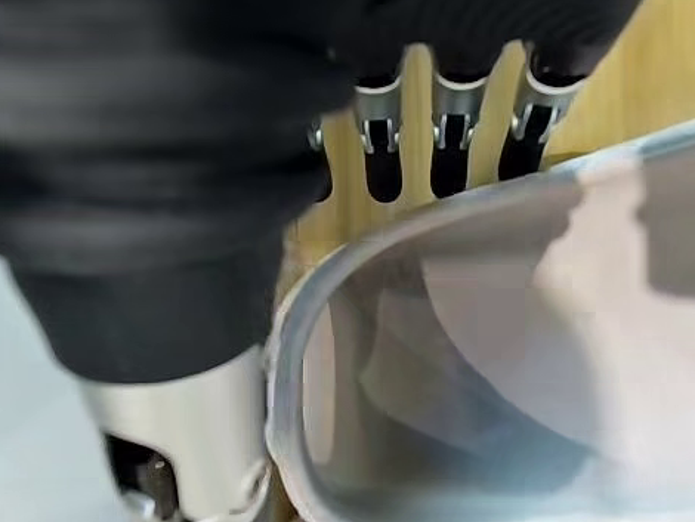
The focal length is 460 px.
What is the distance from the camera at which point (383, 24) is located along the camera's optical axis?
2.48 inches

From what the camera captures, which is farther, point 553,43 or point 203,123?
point 553,43

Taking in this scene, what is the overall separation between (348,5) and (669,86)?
13.6 centimetres

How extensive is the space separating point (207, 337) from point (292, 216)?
19mm

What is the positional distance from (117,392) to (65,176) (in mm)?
27

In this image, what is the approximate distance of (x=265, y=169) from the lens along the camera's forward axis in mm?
54

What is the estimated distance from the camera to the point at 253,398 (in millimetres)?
69

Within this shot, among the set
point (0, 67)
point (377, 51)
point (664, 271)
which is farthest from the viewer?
point (664, 271)

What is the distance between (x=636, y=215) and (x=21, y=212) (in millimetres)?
154

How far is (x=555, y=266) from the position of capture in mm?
158

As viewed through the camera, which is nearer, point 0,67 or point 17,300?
point 0,67

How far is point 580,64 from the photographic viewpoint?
8.8 centimetres

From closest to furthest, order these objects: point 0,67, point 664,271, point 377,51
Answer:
point 0,67 → point 377,51 → point 664,271

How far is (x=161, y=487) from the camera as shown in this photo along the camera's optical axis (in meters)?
0.066

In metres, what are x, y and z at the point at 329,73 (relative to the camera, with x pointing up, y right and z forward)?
(0.022, -0.002, 0.056)

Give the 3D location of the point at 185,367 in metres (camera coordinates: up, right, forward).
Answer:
(-0.014, -0.020, 0.059)

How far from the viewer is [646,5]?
0.474ft

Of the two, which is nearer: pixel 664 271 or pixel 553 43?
pixel 553 43

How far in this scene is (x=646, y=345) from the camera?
0.159 meters

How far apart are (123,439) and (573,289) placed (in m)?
0.147

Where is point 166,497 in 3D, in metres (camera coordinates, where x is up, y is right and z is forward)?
(-0.035, -0.027, 0.067)

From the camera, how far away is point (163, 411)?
0.060m
